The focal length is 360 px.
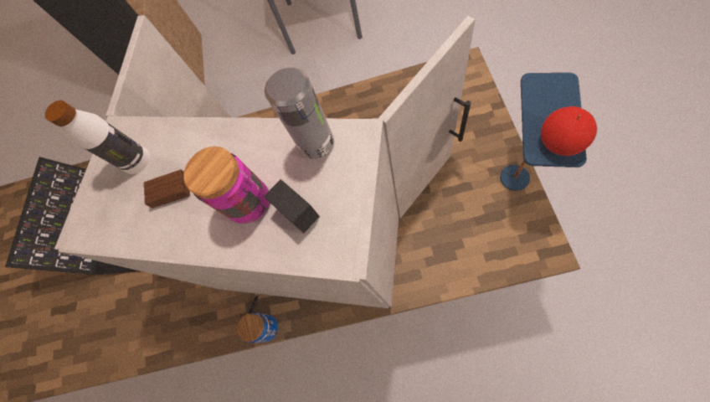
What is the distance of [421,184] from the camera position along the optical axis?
0.91 meters

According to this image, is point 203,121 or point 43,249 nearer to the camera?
point 203,121

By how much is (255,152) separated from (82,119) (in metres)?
0.22

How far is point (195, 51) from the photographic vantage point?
2022mm

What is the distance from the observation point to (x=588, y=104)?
1615 millimetres

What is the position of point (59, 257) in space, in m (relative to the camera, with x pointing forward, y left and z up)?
(0.968, 0.799, -0.153)

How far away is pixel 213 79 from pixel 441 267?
1.76 metres

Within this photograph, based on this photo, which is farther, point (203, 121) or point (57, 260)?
point (57, 260)

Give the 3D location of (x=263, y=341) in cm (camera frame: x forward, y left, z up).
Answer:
(84.7, 21.6, -33.1)

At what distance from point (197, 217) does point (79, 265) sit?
0.74m

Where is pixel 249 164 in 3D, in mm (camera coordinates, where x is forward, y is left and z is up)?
(530, 156, 54)

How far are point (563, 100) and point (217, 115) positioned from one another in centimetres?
79.7

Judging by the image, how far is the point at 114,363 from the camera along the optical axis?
93.1 cm

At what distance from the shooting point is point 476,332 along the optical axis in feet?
4.48

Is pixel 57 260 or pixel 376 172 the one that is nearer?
pixel 376 172

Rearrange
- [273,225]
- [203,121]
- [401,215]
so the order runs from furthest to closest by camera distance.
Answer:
[401,215] → [203,121] → [273,225]

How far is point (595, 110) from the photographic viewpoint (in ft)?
5.25

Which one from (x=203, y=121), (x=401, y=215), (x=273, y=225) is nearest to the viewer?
(x=273, y=225)

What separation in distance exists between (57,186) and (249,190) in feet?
2.98

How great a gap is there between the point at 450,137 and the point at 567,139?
11.98 inches

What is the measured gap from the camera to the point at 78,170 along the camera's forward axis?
3.464 feet

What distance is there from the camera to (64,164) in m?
1.03

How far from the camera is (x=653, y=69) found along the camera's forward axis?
1621 mm
